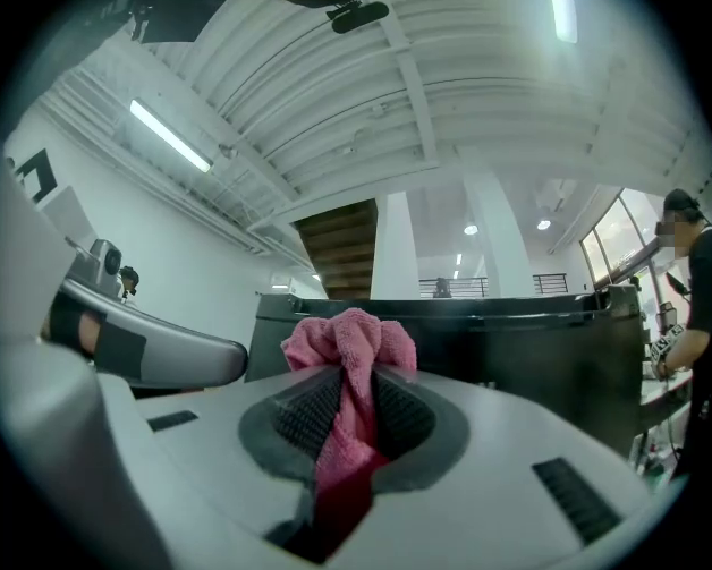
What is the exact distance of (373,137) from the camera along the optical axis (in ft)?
4.371

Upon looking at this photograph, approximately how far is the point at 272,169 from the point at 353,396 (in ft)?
7.867

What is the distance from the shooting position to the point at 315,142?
55.56 inches

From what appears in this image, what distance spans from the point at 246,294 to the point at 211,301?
741 mm

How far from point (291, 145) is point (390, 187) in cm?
115.7

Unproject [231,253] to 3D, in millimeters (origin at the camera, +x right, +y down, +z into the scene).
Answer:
(-2364, -595, 2797)

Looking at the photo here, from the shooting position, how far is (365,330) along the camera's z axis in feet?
0.340

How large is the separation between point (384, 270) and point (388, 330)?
135.4 cm

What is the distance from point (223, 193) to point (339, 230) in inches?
77.50

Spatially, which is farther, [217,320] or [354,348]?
[217,320]

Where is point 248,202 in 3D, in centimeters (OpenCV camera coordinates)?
(-168.7, -129.9, 226.1)

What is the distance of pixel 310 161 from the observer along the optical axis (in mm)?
1638

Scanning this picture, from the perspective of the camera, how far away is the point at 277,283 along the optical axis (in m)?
3.780

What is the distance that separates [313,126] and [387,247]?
1.395 m

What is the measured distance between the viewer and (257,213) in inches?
92.02

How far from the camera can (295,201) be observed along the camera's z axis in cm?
205.7

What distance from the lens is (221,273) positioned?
8.590 feet

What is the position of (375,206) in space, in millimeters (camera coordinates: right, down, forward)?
(255, -999, 2054)

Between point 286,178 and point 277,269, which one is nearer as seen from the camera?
point 286,178

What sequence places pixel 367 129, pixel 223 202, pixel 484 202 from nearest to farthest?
pixel 484 202 < pixel 367 129 < pixel 223 202

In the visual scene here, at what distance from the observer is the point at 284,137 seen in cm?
134.9

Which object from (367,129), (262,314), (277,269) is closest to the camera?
(262,314)

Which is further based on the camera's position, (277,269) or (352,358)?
(277,269)
